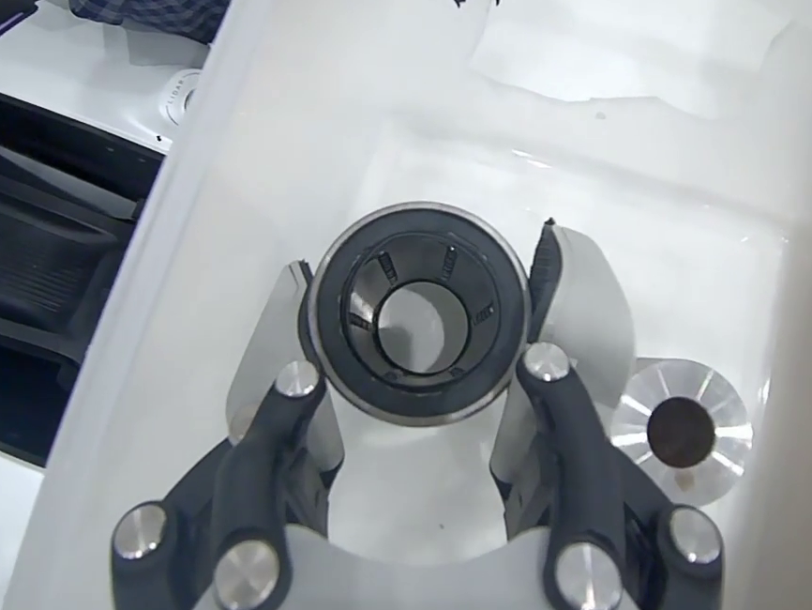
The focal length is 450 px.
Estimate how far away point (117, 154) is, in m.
0.442
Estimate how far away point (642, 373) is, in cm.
11.6
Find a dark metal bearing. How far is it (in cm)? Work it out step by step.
Location: (433, 252)
Edge pixels: (377, 417), (457, 209)
Size in the image = √((457 - 377)² + (417 - 209)²) = 223 px
Actual size ≈ 5.2 cm
Distance = focal length × actual size / size in the image = 450 × 5.2 / 223 = 10.5 cm
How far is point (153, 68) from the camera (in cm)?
42.8
